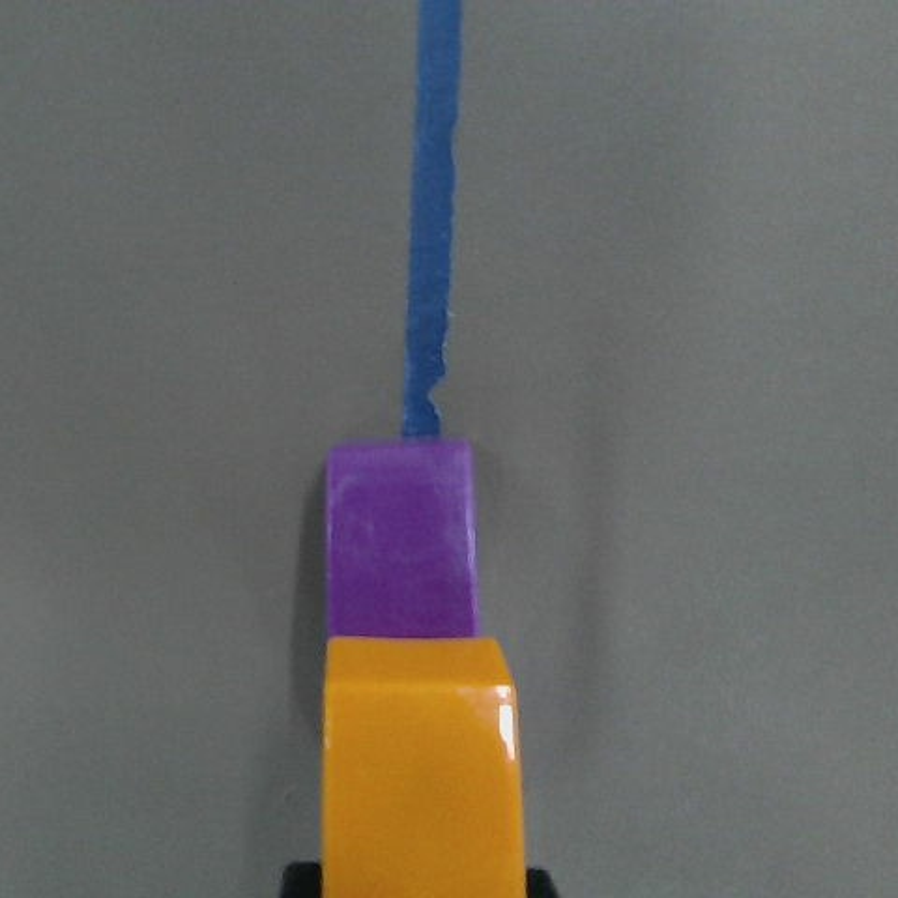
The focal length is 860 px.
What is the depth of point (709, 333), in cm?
19.6
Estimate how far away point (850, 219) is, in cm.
19.0
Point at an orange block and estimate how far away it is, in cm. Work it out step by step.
Pixel: (421, 719)
Opposite edges: (324, 767), (519, 767)
Span in the image = 519 - 324 = 195 px
Physical span ~ 3.1 cm
Distance from the camera = focal length * physical span / span in the image = 860 * 3.1 / 195 = 13.7 cm
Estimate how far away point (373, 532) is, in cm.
18.4
